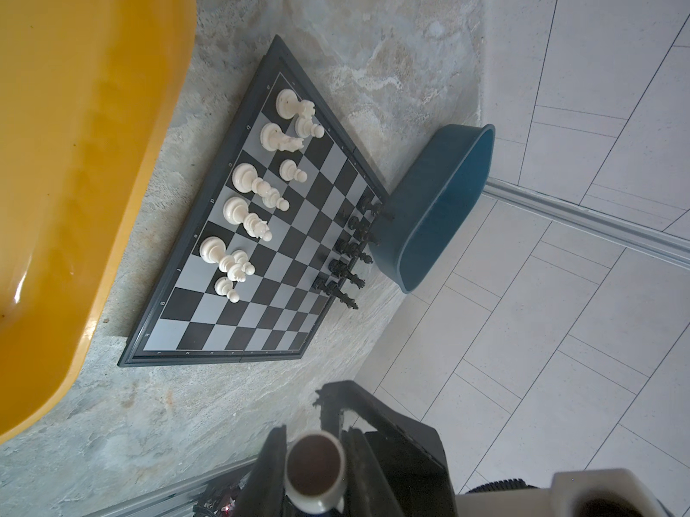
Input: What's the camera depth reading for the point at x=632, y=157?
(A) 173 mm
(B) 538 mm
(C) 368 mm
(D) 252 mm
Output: B
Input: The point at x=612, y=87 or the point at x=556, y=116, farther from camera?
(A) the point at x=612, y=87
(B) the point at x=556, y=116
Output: B
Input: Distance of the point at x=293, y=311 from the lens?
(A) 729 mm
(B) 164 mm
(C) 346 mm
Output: C
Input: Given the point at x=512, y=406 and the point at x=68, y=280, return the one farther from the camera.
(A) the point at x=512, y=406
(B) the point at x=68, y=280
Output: A
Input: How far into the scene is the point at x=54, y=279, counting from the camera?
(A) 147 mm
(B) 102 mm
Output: A
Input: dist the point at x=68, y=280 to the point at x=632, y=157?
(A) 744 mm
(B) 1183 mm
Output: A
